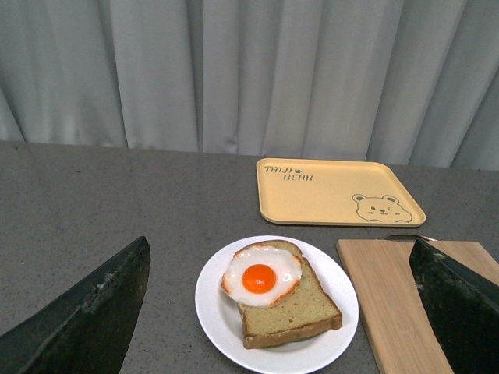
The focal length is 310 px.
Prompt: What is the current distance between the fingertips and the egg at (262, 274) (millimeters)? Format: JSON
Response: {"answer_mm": 275}

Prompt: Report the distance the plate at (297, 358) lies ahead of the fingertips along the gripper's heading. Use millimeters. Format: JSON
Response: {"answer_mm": 113}

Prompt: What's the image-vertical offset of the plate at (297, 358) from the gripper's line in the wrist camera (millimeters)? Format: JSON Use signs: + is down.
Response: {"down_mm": 244}

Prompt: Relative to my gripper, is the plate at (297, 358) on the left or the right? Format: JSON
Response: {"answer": "right"}

